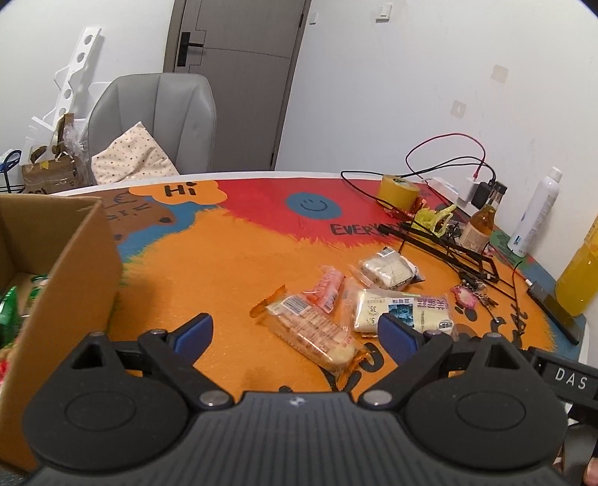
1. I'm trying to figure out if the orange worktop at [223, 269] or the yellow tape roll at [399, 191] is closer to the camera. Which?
The orange worktop.
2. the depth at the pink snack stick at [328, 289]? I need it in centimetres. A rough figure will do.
Around 27cm.
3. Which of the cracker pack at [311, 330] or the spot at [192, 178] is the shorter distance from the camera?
The cracker pack at [311, 330].
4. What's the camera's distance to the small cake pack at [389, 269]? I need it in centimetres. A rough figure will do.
Around 32cm.
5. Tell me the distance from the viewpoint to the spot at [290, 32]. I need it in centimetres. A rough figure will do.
Around 152cm.
